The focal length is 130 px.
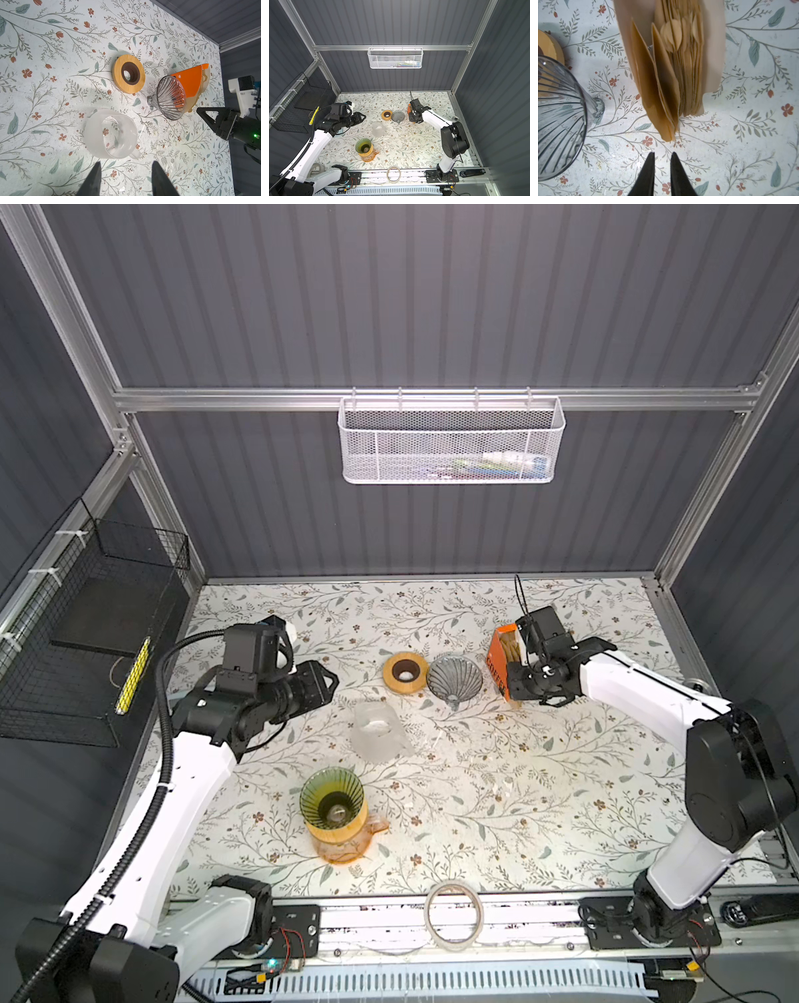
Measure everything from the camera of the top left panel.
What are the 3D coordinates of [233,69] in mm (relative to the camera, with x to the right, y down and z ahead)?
(576, -147, 745)

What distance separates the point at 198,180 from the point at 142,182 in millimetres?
264

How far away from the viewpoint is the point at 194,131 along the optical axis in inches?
20.30

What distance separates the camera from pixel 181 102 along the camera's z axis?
1.223ft

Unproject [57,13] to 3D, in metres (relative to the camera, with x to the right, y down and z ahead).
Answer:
(-0.167, -0.181, 0.287)

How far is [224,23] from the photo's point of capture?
0.64 meters

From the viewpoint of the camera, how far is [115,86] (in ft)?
1.15

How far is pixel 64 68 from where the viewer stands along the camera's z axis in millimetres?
282

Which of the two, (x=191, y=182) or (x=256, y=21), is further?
(x=256, y=21)

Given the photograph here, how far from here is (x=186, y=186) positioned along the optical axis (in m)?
0.45

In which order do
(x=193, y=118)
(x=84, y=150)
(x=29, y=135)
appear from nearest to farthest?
(x=29, y=135) → (x=84, y=150) → (x=193, y=118)

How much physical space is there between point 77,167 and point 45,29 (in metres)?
0.28

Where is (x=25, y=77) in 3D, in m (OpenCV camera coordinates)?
(-0.202, -0.037, 0.241)

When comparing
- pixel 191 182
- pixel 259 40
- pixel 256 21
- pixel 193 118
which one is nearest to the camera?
pixel 191 182

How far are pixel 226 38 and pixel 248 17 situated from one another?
0.15 m

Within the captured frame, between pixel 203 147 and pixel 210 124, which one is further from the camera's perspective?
pixel 203 147

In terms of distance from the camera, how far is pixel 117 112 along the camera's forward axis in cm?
26.8

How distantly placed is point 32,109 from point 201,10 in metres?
0.70

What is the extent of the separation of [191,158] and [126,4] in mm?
542

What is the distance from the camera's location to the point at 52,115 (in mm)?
260

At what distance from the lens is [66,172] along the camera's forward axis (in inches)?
10.32

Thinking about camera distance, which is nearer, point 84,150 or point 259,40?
point 84,150

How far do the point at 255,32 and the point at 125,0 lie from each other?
0.69 metres
